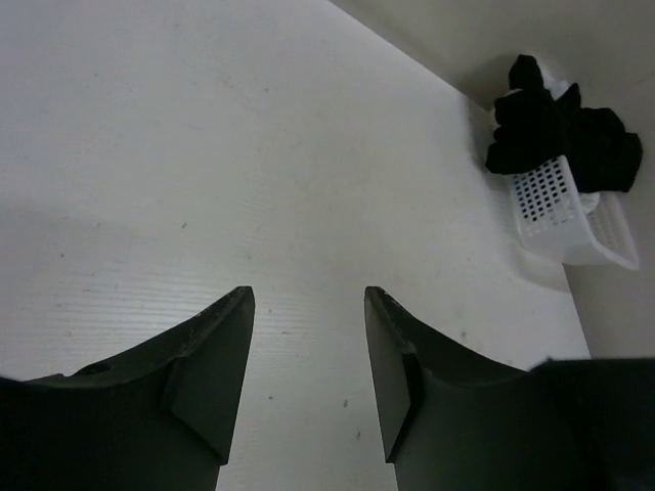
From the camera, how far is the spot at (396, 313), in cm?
Around 11.1 centimetres
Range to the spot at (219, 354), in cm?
Around 10.5 centimetres
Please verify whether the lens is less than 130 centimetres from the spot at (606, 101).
Yes
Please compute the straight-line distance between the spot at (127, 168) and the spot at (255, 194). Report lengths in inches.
Around 3.9 inches
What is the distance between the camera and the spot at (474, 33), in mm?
Around 620 millimetres
